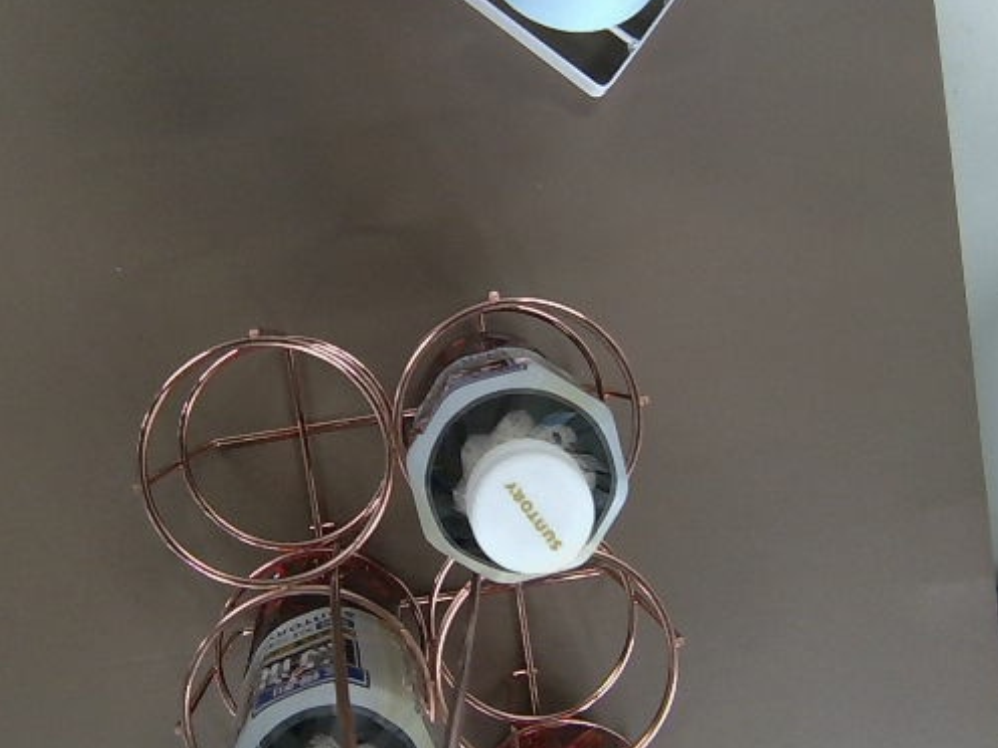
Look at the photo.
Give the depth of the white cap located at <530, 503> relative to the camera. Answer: I'd say 9 inches.
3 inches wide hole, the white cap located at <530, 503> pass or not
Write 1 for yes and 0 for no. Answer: 1
